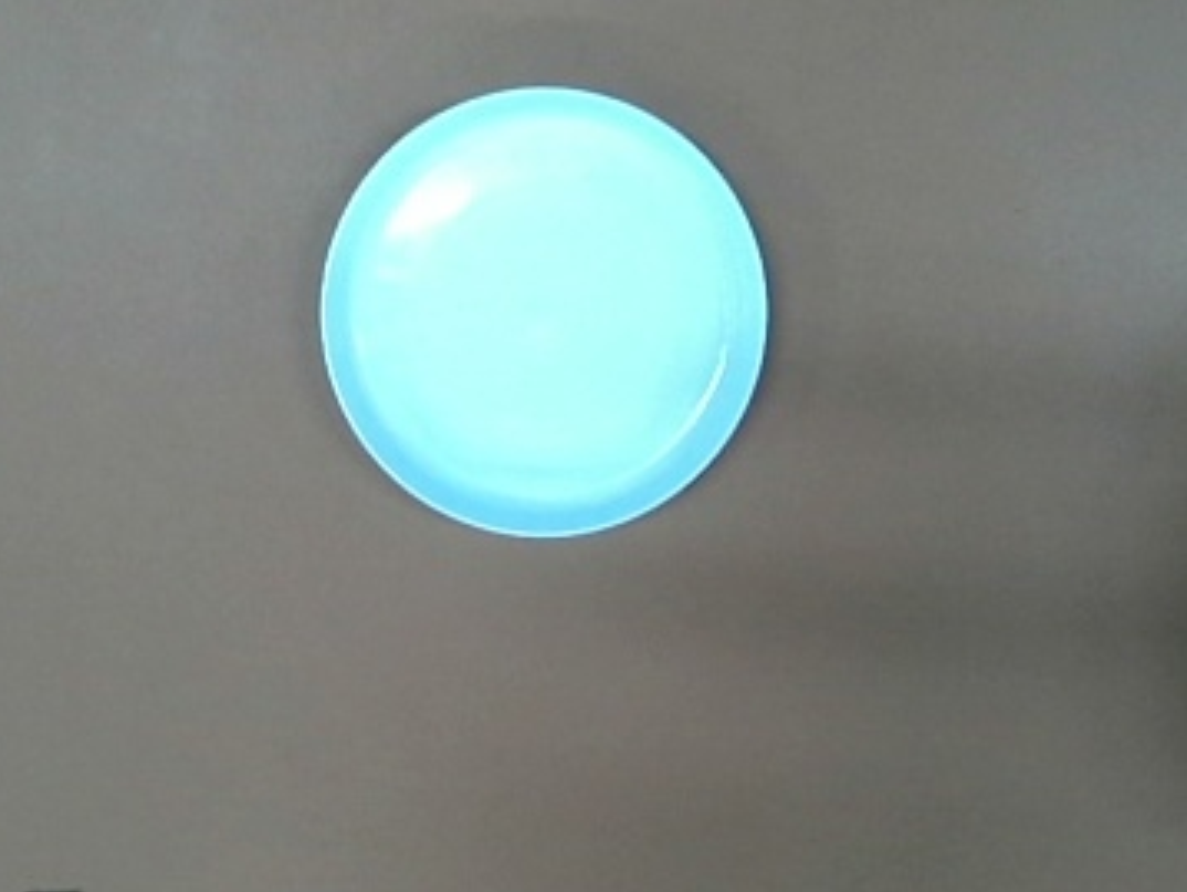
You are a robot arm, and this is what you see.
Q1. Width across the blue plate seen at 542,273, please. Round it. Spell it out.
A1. seven inches

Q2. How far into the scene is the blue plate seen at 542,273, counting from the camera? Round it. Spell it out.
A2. twenty-one inches

